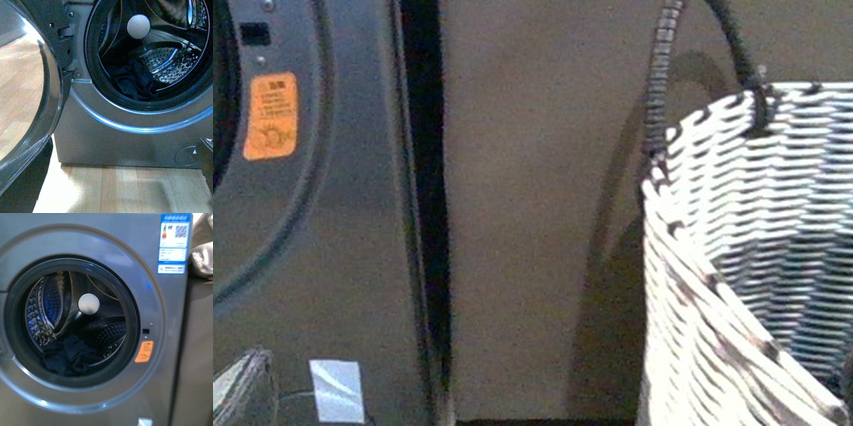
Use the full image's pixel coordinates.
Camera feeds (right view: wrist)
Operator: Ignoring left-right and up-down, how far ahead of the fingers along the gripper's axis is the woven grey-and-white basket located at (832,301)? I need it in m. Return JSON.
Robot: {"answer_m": 0.294}
